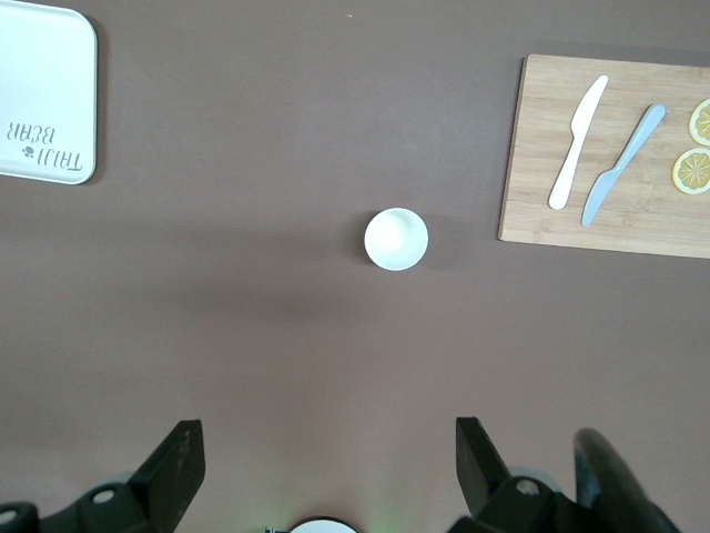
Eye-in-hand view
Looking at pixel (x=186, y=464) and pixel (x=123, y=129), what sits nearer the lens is pixel (x=186, y=464).
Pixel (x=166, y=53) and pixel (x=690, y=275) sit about 78.1 cm from each other.
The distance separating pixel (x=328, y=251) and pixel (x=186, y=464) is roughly 48.2 cm.
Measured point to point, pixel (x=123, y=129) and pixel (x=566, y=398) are 74.5 cm apart.
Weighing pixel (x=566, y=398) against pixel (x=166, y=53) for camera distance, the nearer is pixel (x=166, y=53).
